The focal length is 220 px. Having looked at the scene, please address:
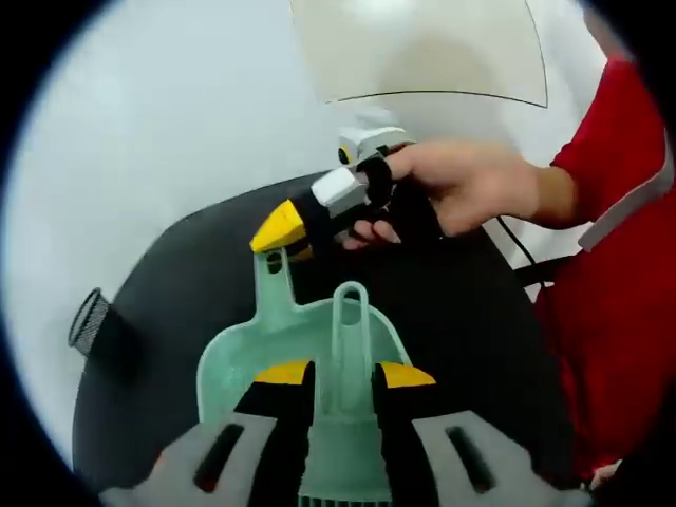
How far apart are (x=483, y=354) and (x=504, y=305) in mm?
49

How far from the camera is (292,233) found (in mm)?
147

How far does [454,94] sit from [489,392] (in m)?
0.52

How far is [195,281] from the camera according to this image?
25.2cm

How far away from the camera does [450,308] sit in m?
0.16

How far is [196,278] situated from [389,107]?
1.512ft

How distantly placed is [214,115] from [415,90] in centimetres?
43.6

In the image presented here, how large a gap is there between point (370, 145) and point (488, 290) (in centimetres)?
15.3

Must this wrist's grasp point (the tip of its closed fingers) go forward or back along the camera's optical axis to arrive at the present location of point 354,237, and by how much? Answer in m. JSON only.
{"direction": "forward", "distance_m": 0.060}

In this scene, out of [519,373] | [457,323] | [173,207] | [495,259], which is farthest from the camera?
[173,207]

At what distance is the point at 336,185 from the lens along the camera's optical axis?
0.14 metres

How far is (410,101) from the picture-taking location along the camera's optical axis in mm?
361

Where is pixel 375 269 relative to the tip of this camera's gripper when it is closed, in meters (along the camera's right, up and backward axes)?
(0.029, 0.041, -0.081)

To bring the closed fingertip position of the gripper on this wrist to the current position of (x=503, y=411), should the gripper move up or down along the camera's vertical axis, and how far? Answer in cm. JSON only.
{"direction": "down", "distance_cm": 4.3}

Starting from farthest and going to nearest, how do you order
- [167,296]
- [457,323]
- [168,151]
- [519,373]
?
1. [168,151]
2. [167,296]
3. [457,323]
4. [519,373]

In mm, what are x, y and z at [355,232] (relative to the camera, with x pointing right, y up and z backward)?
(7, 22, -179)

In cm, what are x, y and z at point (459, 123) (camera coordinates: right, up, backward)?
(25.3, 30.5, -38.1)

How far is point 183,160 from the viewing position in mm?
413

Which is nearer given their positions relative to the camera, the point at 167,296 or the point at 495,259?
the point at 495,259

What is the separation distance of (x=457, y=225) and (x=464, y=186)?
1.14 inches

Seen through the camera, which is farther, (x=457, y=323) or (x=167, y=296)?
(x=167, y=296)

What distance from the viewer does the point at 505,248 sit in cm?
60.4

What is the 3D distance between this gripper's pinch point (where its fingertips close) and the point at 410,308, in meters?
0.07

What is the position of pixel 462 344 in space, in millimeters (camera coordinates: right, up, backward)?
(80, -59, -132)

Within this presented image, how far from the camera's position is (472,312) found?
14.9 centimetres

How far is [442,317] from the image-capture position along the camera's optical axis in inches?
6.01

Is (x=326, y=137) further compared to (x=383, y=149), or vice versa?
(x=326, y=137)
